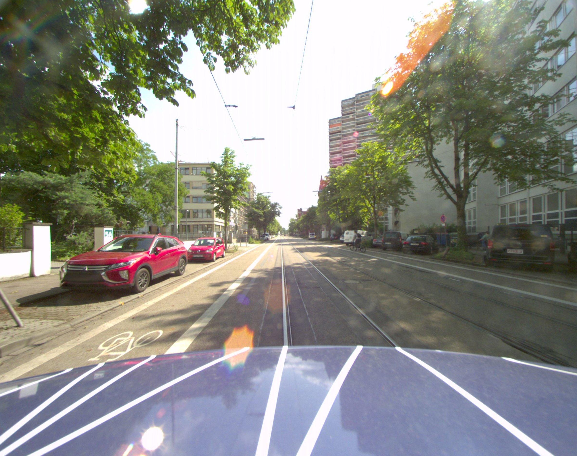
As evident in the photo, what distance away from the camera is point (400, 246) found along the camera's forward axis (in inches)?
718

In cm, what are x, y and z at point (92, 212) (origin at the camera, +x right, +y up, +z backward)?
(-1312, 102, -1458)

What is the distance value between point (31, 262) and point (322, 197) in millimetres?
36500

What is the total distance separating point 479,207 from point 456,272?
20437 mm

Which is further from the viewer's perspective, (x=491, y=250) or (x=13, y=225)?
(x=491, y=250)

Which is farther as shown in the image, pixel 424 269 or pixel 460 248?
pixel 460 248

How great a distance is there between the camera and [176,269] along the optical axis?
8.20m

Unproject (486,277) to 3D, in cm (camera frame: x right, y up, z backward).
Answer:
(727, -183, -812)

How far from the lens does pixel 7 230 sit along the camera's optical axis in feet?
23.9

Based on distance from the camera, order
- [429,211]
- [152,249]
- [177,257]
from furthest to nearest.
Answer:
[429,211] > [177,257] > [152,249]

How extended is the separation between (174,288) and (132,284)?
162cm

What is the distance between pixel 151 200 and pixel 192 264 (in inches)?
606

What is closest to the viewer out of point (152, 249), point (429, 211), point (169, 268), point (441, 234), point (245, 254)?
point (152, 249)

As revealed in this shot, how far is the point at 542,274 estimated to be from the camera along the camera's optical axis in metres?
8.69

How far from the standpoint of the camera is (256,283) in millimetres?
7510

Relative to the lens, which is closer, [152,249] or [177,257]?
[152,249]

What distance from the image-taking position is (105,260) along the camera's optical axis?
5.86m

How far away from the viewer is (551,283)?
6.96 meters

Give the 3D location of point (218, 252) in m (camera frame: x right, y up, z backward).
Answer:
(-4.52, -1.57, -13.99)

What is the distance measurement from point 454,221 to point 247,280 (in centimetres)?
3341

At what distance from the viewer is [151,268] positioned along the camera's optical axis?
6.66 m

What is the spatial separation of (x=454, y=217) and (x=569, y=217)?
1721cm

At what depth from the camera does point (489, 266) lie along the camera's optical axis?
955 cm
